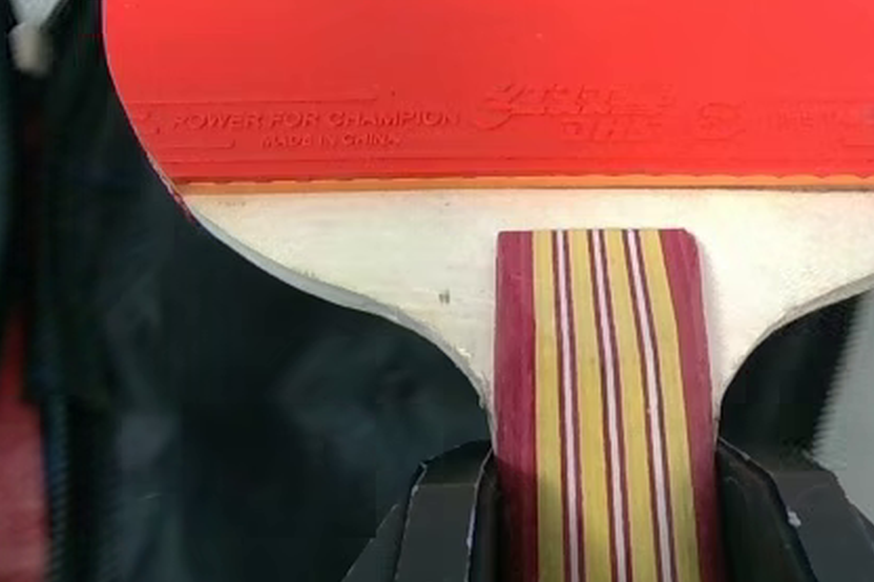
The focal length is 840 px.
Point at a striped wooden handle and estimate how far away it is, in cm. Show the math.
Location: (606, 438)
Edge pixels: (508, 555), (720, 549)
Size in the image = √((720 − 508)² + (555 − 549)²) = 212 px
Actual size ≈ 2.1 cm
Depth = focal length × actual size ÷ size in the image = 840 × 2.1 ÷ 212 = 8.3 cm
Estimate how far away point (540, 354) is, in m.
0.09
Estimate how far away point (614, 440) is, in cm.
8.6
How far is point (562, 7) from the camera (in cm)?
11.6
